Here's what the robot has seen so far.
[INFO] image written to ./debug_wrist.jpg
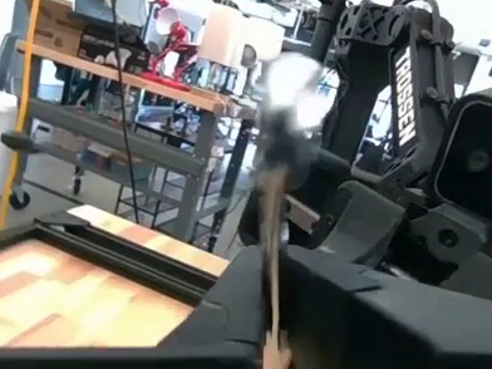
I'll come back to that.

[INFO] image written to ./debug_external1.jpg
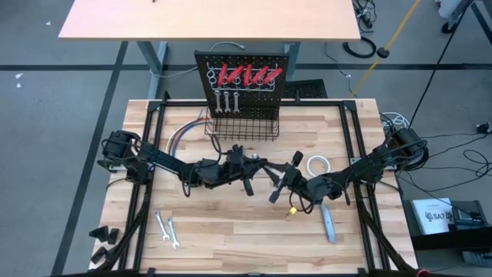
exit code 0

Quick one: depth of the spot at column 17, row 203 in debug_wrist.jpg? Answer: 252 cm
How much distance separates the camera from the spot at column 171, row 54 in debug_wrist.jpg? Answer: 209 cm
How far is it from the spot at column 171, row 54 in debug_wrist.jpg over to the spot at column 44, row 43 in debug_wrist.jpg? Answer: 78 cm
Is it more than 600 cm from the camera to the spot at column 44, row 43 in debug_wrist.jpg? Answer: no
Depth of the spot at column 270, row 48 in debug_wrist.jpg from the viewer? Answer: 229 cm
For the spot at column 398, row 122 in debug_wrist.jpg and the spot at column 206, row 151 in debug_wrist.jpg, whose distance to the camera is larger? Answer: the spot at column 206, row 151 in debug_wrist.jpg
